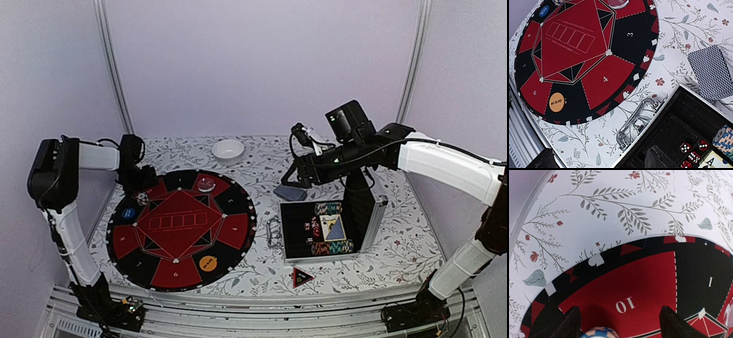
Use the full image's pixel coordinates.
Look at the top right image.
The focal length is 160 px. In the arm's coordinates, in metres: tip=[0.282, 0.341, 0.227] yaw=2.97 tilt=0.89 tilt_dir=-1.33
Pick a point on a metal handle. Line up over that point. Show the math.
Metal handle: pixel (631, 120)
Going straight down, the gripper lands at: (649, 137)
Error right in the picture ~ -0.036 m
Error up in the picture ~ 0.033 m
Picture right, in the arm's axes = (cos(yaw), sin(yaw)) = (cos(2.97), sin(2.97)) = (-0.985, 0.171)
Picture up, in the arm's axes = (-sin(yaw), cos(yaw)) = (-0.171, -0.985)
Move = error right * picture right + error up * picture up = -0.036 * (-0.985, 0.171) + 0.033 * (-0.171, -0.985) = (0.030, -0.039) m
New position = tip + move = (0.282, 0.341) + (0.030, -0.039) = (0.312, 0.302) m
Distance to move = sqrt(0.030**2 + (-0.039)**2) = 0.049 m
Lined up before the move (within 0.02 m)? 0.049 >= 0.02, so no
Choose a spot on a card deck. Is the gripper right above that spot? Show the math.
Card deck: pixel (710, 72)
Going straight down, the gripper lands at: (649, 137)
Error right in the picture ~ 0.123 m
Error up in the picture ~ 0.094 m
Picture right, in the arm's axes = (cos(yaw), sin(yaw)) = (cos(2.97), sin(2.97)) = (-0.985, 0.171)
Picture up, in the arm's axes = (-sin(yaw), cos(yaw)) = (-0.171, -0.985)
Move = error right * picture right + error up * picture up = 0.123 * (-0.985, 0.171) + 0.094 * (-0.171, -0.985) = (-0.137, -0.072) m
New position = tip + move = (0.282, 0.341) + (-0.137, -0.072) = (0.145, 0.269) m
Distance to move = sqrt((-0.137)**2 + (-0.072)**2) = 0.155 m
Lined up (within 0.02 m)? 0.155 >= 0.02, so no
